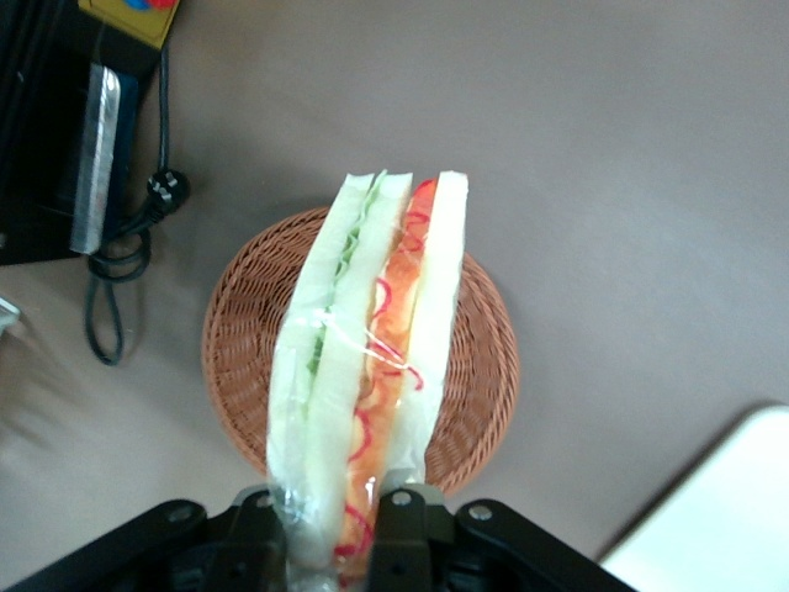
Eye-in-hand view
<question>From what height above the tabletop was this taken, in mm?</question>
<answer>The camera is at 454 millimetres.</answer>
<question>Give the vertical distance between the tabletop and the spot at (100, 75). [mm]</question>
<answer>It's 105 millimetres up.</answer>
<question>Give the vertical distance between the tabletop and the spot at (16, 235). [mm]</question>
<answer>Its height is 96 millimetres.</answer>
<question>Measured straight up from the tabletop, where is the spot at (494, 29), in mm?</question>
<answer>Its height is 0 millimetres.</answer>
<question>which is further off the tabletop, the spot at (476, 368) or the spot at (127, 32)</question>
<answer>It's the spot at (127, 32).</answer>
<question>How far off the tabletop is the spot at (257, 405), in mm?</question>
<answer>It's 23 millimetres up.</answer>
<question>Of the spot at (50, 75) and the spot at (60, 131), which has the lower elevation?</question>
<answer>It's the spot at (60, 131).</answer>
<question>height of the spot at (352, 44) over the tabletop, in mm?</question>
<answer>Its height is 0 millimetres.</answer>
